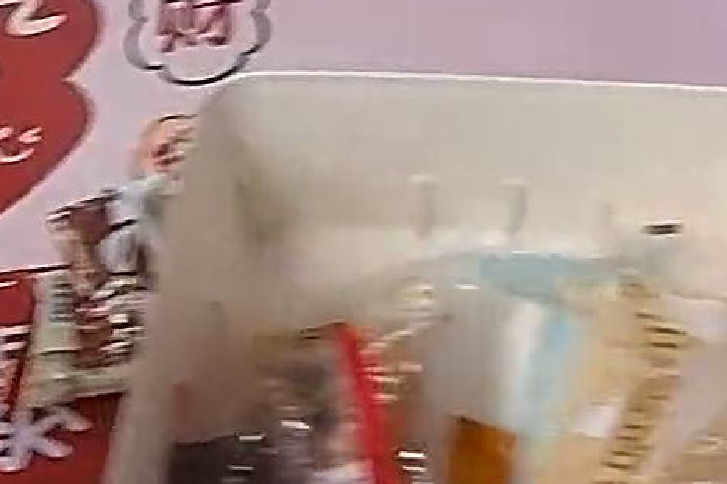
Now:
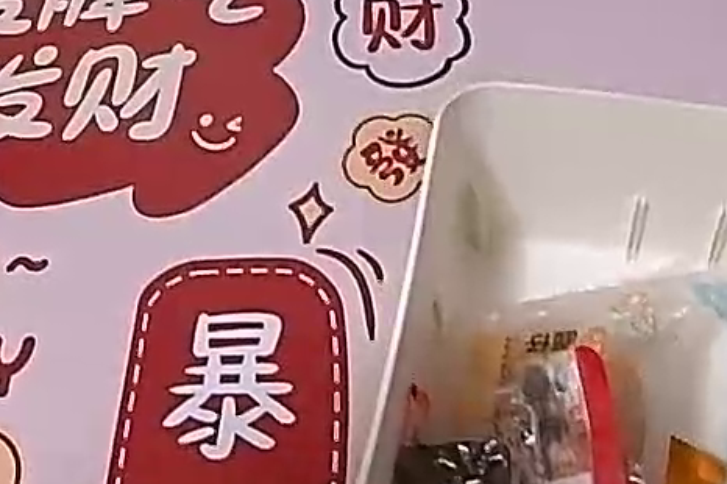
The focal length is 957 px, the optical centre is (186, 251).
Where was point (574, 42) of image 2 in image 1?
[374, 27]
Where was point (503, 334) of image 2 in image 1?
[278, 326]
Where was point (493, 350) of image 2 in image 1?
[270, 342]
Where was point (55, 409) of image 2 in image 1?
out of view
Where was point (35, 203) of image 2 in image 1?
out of view
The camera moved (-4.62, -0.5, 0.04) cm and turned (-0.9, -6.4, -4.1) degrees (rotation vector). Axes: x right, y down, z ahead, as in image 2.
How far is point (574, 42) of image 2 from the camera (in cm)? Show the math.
Match in image 1: (374, 27)
Lens distortion: too large to triangulate
Estimated depth ≈ 47.6 cm
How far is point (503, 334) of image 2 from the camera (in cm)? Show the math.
Match in image 1: (278, 326)
Lens distortion: too large to triangulate
Estimated depth ≈ 33.2 cm
